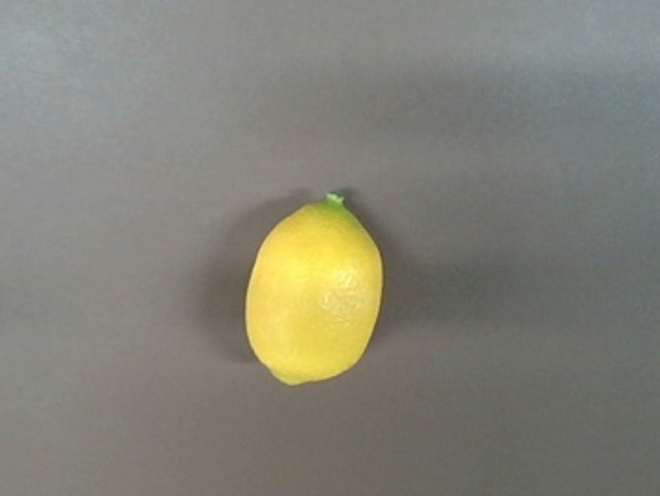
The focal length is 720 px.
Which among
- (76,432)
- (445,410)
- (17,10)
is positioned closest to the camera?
(17,10)

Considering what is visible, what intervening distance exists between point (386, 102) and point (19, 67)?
18.0cm

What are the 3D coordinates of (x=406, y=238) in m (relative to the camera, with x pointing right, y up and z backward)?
(0.038, 0.004, -0.379)

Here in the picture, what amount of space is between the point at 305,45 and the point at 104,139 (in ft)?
0.357

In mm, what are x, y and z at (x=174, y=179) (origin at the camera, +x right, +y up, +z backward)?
(-79, 34, -356)

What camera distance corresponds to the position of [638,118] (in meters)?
0.380

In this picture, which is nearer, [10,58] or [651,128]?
[10,58]

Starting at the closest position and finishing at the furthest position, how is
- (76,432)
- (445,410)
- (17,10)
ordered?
1. (17,10)
2. (76,432)
3. (445,410)

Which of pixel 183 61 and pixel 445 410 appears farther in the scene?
pixel 445 410

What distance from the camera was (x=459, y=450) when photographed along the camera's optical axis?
1.345ft

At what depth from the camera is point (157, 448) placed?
0.387 m

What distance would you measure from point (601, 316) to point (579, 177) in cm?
7.7

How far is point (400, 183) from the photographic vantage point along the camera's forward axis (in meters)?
0.372

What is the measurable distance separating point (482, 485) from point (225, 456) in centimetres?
14.8

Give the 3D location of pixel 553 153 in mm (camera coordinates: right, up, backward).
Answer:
(111, 47, -378)

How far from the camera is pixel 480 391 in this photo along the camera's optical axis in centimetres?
40.3

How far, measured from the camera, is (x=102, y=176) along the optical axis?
0.350m

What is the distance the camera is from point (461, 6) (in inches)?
14.01

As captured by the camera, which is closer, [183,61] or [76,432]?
[183,61]

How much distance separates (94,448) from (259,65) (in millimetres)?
225

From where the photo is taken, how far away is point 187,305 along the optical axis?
37.1cm

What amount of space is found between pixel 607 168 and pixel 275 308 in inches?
7.40

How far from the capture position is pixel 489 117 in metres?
0.370
